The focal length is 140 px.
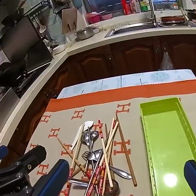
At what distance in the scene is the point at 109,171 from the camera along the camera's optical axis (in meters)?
0.266

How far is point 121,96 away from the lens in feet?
1.674

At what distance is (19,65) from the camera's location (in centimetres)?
79.0

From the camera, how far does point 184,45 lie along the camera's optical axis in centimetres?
82.8

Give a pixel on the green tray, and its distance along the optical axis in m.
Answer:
(168, 157), 0.265 m

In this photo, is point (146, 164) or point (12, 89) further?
point (12, 89)

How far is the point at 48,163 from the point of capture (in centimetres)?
38.5

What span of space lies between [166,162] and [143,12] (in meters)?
1.452

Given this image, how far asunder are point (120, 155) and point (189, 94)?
12.48 inches

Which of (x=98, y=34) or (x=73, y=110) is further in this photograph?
(x=98, y=34)

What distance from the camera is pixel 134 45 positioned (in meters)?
0.936

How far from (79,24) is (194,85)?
4.325 feet

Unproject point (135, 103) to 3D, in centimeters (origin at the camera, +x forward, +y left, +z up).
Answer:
(45.2, -12.9, -1.8)

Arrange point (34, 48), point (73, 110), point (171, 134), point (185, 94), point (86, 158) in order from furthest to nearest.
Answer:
point (34, 48)
point (73, 110)
point (185, 94)
point (86, 158)
point (171, 134)

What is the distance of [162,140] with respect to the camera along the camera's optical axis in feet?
1.011

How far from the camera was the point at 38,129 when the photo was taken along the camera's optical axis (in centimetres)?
54.4

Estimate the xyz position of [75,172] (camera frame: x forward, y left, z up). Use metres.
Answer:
(0.322, 0.067, -0.192)

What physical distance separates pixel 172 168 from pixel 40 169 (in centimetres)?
39.6
